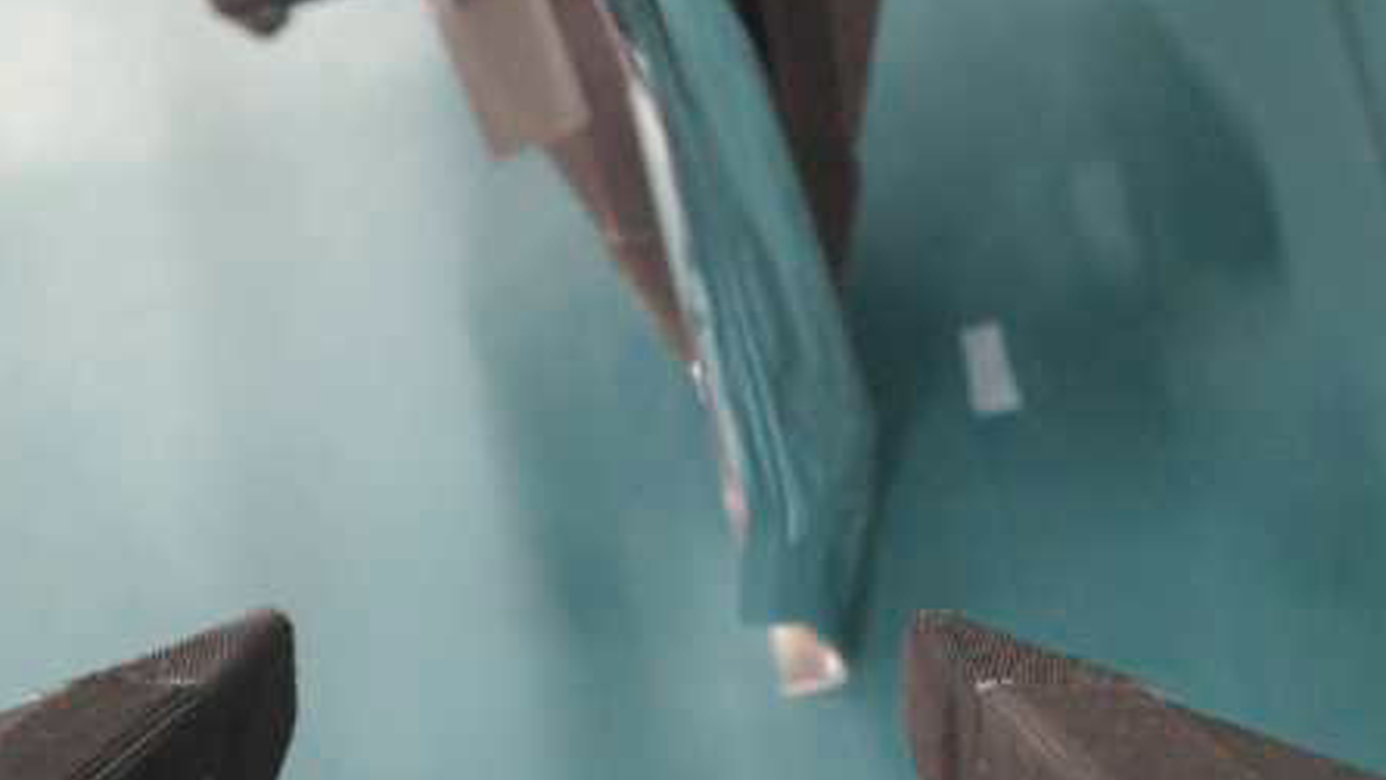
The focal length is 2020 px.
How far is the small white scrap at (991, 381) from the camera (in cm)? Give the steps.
Physical size ≈ 1.9 cm
Opposite edges: (982, 325), (997, 414)
Apparent size = sqrt((997 - 982)^2 + (414 - 325)^2) = 90 px
Distance from the camera = focal length * physical size / apparent size = 2020 * 1.9 / 90 = 42.6 cm
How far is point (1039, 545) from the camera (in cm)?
39.3
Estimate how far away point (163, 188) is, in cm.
43.0
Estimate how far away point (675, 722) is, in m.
0.392
